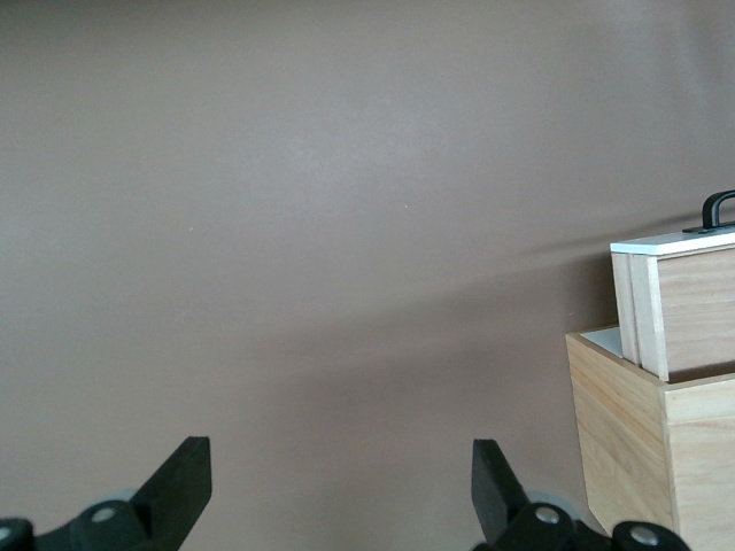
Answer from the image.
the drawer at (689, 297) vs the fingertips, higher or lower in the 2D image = Higher
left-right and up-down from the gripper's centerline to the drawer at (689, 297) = Right 319 millimetres / up 22 millimetres
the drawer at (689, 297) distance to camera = 428 millimetres
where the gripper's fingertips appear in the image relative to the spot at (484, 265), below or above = Below
